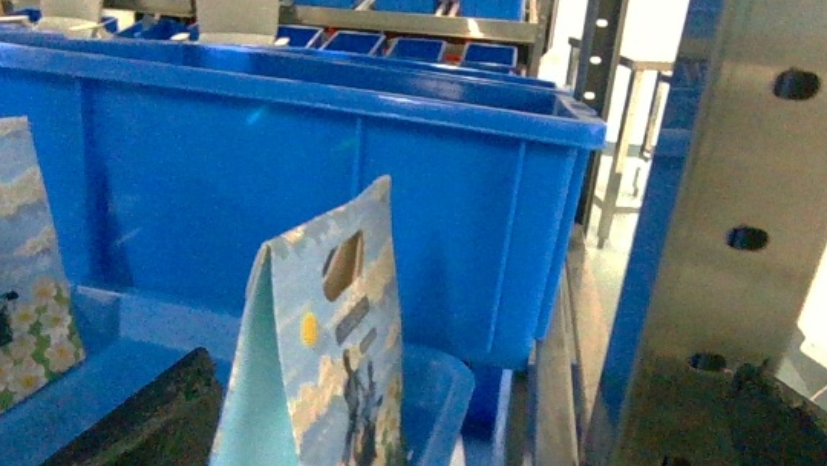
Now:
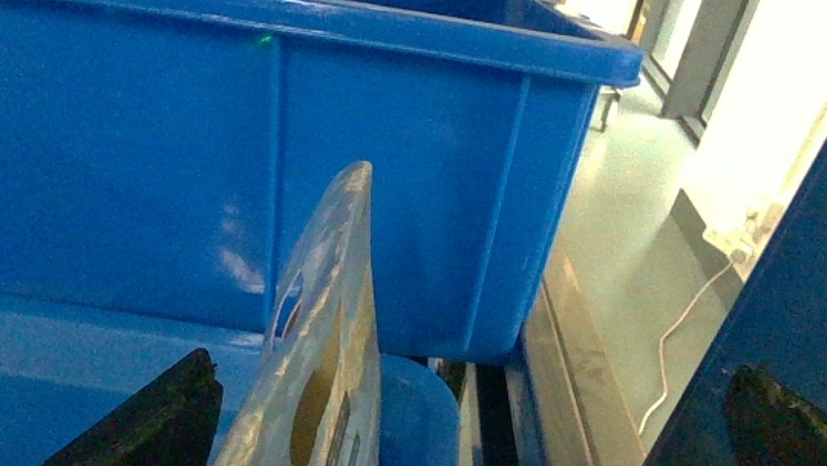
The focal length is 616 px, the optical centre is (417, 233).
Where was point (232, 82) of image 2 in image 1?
[331, 146]
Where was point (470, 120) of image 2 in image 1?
[487, 173]
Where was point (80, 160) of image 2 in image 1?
[231, 198]
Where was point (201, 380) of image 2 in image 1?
on the gripper
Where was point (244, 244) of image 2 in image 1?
hidden
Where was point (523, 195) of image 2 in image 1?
[527, 228]
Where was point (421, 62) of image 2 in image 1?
[453, 133]
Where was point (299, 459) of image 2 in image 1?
[340, 292]
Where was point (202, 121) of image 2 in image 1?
[310, 172]
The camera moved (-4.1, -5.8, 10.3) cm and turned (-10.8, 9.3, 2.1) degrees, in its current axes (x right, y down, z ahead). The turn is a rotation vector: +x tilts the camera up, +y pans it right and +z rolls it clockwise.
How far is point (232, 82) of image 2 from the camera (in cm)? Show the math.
Same point in image 1: (331, 146)
Lens distortion: small
Corrected for the turn = (331, 146) rotated by (10.8, -9.3, -2.1) degrees = (213, 22)
Parallax in y = 22 - 82 = -60 px
Pixels from centre = 22 - 233 = -211 px
Depth = (focal length × move down - pixels from centre × move ahead) / parallax = (616 × (-5.8) - (-211) × 10.3) / (-60) = (-3572.8 - (-2173.3)) / (-60) = -1399.5 / (-60) = 23.3 cm
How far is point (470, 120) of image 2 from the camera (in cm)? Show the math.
Same point in image 1: (487, 173)
Lens distortion: small
Corrected for the turn = (487, 173) rotated by (10.8, -9.3, -2.1) degrees = (383, 52)
Parallax in x = 383 - 470 = -87 px
Pixels from centre = 383 - 417 = -34 px
Depth = (focal length × move right - pixels from centre × move ahead) / parallax = (616 × (-4.1) - (-34) × 10.3) / (-87) = (-2525.6 - (-350.2)) / (-87) = -2175.4 / (-87) = 25.0 cm
